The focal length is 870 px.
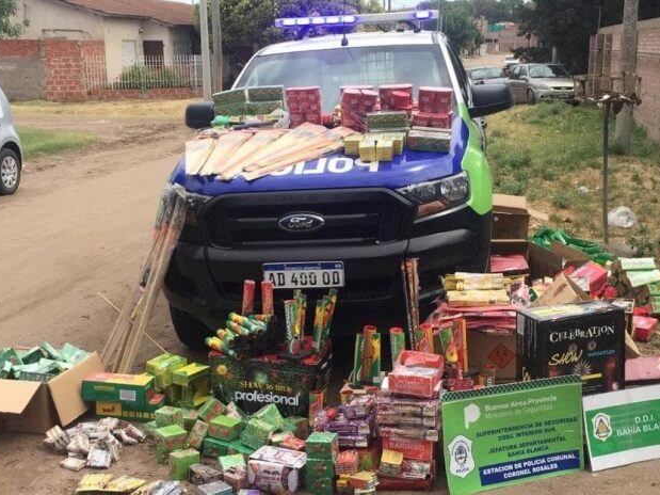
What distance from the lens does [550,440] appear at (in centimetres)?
415

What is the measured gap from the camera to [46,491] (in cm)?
414

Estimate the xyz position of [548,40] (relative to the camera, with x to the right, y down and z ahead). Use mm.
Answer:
(8380, -7954, 33102)

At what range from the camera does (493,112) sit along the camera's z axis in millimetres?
6531

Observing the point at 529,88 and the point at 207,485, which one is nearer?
the point at 207,485

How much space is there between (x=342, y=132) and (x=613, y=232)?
15.5 feet

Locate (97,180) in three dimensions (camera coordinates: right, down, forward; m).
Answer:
(-3.77, -1.08, 14.25)

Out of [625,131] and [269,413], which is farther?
[625,131]

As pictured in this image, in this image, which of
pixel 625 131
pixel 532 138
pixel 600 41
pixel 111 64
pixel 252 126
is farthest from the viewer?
pixel 111 64

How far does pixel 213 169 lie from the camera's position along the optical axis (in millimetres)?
5274

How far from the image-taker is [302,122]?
615 cm

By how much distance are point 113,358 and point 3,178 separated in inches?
332

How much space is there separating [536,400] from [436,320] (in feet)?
2.77

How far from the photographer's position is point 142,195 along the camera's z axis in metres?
12.6

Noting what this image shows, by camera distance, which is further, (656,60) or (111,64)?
(111,64)

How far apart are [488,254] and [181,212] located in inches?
74.3

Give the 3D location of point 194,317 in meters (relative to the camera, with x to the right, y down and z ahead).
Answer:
(-0.85, 0.44, 5.52)

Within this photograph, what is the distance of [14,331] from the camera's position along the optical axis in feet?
21.2

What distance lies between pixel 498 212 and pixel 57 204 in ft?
23.4

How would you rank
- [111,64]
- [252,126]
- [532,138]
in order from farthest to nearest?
[111,64] > [532,138] > [252,126]

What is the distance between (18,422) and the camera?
4.77 metres

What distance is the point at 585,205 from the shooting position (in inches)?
422

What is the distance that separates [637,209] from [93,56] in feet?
84.7
